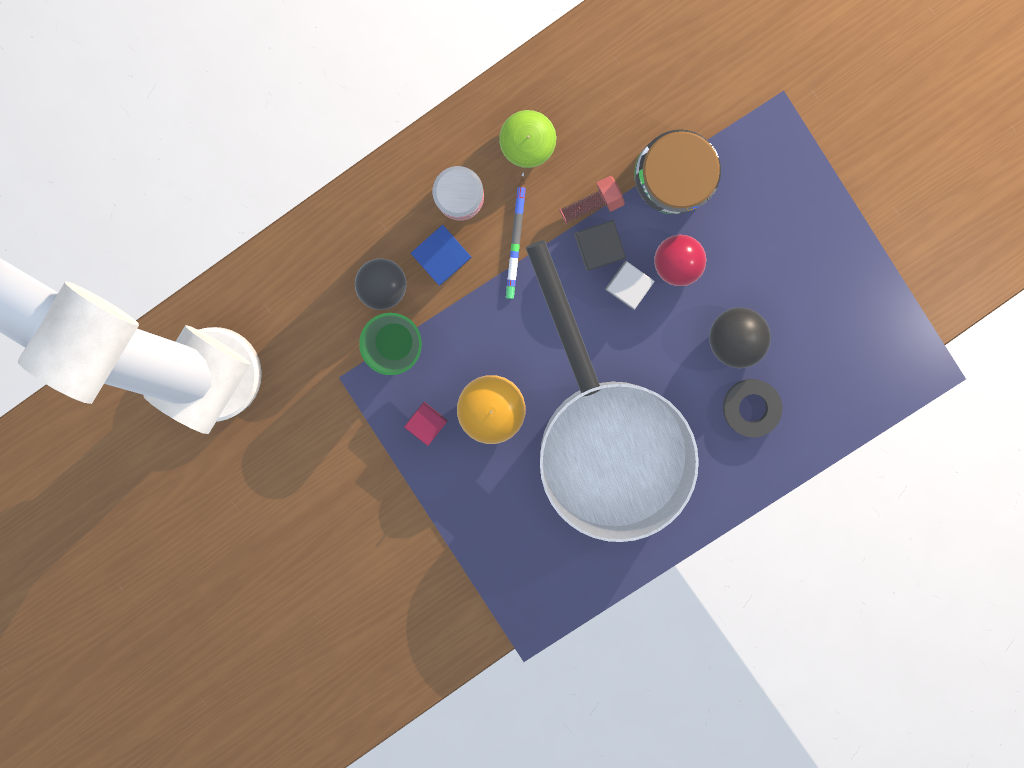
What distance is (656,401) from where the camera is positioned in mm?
2220

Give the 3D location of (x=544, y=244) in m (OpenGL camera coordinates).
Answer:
(0.034, 0.147, -2.094)

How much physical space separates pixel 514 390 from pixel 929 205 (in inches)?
19.99

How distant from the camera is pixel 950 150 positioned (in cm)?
221.5

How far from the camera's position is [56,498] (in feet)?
7.307

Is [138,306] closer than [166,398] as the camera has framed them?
No

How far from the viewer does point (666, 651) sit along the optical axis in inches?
114.08

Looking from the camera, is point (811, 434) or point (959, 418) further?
point (959, 418)

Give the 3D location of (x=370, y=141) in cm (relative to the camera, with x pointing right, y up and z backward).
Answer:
(-20.3, 34.7, -285.6)

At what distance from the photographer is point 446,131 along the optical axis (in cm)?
220.9

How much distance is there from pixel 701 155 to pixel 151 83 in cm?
104.4

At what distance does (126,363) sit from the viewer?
1884 mm

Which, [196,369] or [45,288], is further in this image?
[196,369]

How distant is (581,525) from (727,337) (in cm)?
25.8

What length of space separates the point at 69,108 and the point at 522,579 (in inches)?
42.62

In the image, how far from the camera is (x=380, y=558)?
7.328ft

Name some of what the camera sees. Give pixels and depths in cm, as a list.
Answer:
- ball (380, 284): 216.1 cm

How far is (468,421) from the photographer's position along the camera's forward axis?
216.3 cm
